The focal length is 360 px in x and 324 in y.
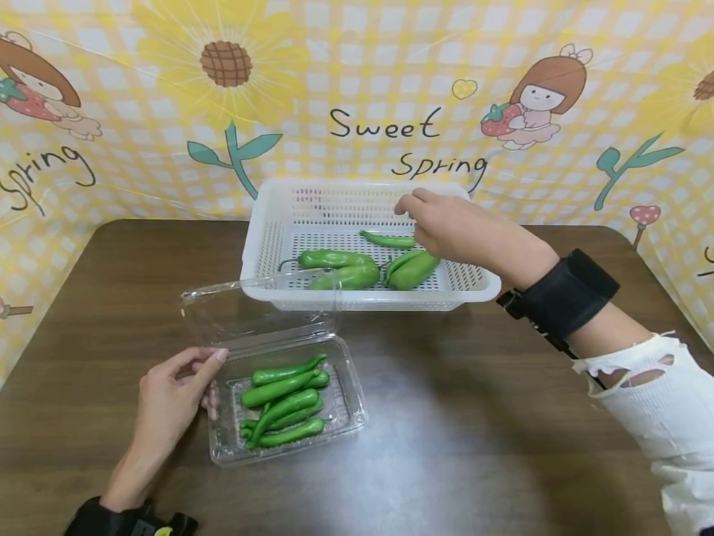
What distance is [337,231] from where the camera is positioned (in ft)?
2.205

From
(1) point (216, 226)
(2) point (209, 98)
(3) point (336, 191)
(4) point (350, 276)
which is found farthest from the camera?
(1) point (216, 226)

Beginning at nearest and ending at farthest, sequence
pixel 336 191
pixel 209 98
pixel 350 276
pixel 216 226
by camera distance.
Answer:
pixel 209 98, pixel 350 276, pixel 336 191, pixel 216 226

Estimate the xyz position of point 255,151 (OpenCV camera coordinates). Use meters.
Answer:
(-0.153, -0.194, 0.543)

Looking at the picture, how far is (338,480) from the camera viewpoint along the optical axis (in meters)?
0.416

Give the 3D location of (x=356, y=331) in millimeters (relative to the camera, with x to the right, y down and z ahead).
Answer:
(-1, 108, 554)

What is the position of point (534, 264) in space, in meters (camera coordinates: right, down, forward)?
(0.152, -0.003, 0.312)

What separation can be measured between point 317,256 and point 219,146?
0.751 ft

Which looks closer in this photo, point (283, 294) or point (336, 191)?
point (283, 294)

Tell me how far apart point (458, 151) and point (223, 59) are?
36.0 centimetres

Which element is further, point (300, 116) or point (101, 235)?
point (101, 235)

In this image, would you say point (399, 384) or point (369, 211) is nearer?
point (399, 384)

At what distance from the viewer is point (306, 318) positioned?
1.544ft

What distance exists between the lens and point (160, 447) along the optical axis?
348mm

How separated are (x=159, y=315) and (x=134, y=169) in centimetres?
24.4

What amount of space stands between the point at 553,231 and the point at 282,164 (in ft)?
1.819

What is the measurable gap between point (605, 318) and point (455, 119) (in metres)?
0.358

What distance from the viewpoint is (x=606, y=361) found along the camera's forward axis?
0.293m

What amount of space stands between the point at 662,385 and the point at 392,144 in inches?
17.61

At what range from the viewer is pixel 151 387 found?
377 mm

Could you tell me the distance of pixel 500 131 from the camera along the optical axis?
21.40 inches

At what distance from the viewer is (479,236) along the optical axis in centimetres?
33.3

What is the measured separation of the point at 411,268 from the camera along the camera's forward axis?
590 mm
